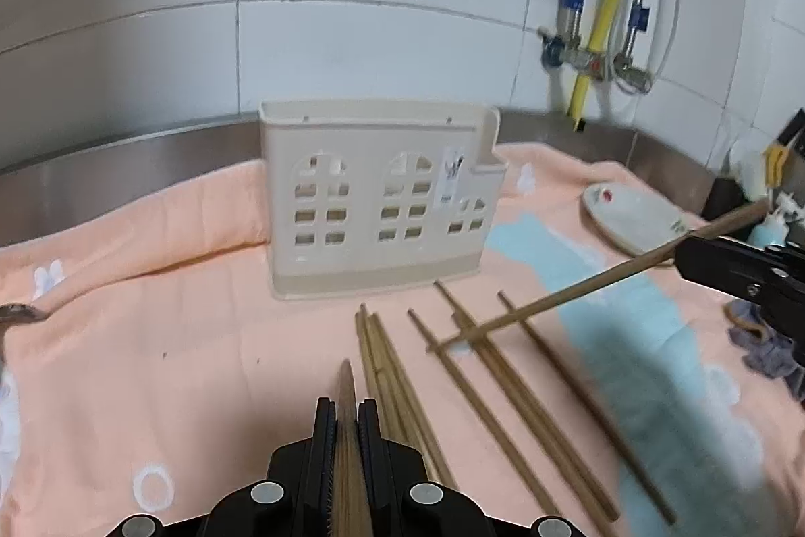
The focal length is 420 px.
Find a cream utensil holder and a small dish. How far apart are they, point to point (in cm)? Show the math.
Cream utensil holder: pixel (376, 202), depth ≈ 28.6 cm
Small dish: pixel (637, 213), depth ≈ 48.3 cm
Difference across the image ≈ 40.2 cm
Depth difference = 48.3 − 28.6 = 19.7 cm
Distance = √(difference across the image² + depth difference²) = √(40.2² + 19.7²) = 44.8 cm
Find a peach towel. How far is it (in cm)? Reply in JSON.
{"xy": [182, 344], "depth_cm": 27.8}
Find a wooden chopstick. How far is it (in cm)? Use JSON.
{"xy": [351, 518], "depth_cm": 7.8}
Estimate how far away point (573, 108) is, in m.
0.473
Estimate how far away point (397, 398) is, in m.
0.258
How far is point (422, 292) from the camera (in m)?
0.341
